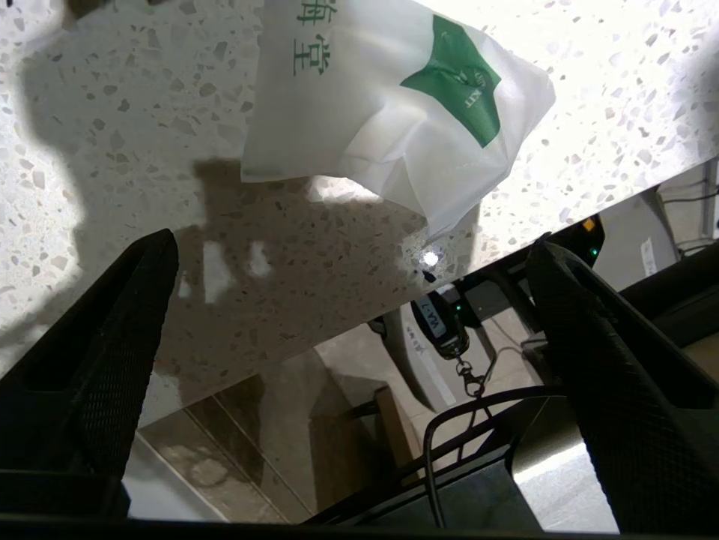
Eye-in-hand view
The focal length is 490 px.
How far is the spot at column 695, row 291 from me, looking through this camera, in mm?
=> 326 millimetres.
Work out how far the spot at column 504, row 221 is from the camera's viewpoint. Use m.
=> 0.173 metres.
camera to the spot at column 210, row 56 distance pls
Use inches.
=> 5.1 inches.
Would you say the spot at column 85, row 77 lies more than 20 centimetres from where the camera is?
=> Nope.
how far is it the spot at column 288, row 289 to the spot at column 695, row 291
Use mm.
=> 282 millimetres.
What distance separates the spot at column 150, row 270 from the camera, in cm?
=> 10.8 centimetres.
